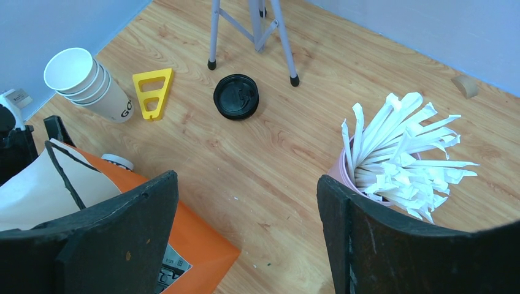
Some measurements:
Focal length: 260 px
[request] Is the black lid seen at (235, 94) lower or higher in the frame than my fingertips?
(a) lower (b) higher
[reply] (b) higher
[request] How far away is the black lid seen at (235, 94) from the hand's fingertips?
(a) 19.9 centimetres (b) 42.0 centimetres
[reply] (b) 42.0 centimetres
